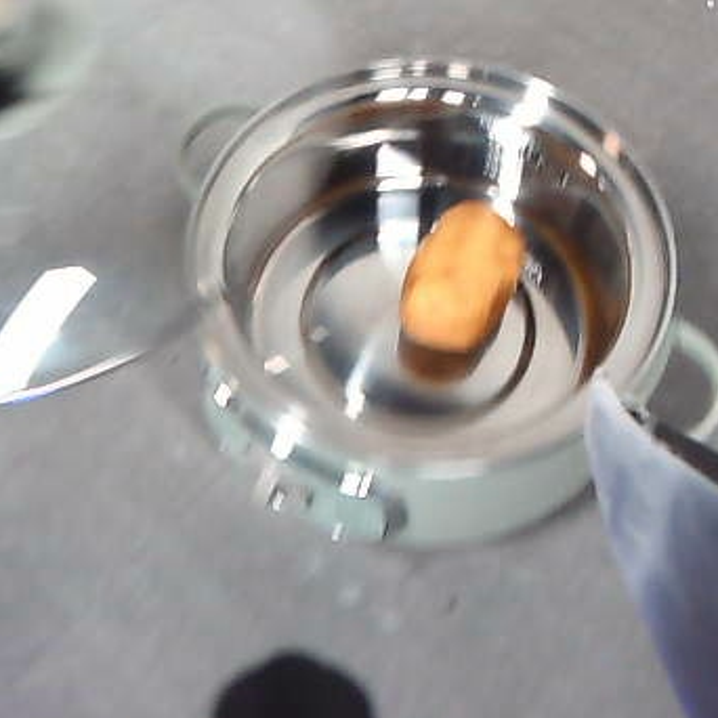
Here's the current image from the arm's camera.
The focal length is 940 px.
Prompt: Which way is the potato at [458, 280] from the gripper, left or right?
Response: right

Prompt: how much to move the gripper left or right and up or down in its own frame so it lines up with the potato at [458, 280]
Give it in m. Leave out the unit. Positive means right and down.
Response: (0.093, 0.130)

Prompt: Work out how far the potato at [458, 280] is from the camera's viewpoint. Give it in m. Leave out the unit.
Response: 0.492

